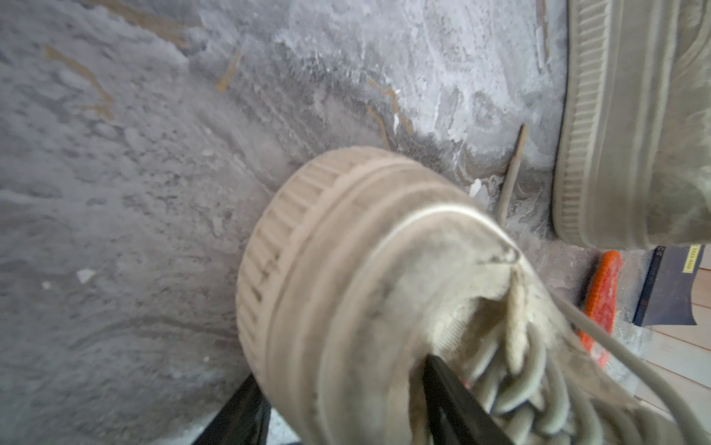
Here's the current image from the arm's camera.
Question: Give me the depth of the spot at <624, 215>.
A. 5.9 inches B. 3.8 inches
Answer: A

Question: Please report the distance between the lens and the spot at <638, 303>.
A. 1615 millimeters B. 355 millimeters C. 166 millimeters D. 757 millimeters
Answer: B

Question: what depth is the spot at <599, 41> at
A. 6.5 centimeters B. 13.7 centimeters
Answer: B

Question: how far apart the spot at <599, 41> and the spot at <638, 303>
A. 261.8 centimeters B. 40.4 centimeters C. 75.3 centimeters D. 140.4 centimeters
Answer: B

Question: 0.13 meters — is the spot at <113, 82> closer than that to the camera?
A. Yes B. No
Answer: A

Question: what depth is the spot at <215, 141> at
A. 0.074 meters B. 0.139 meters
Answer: A

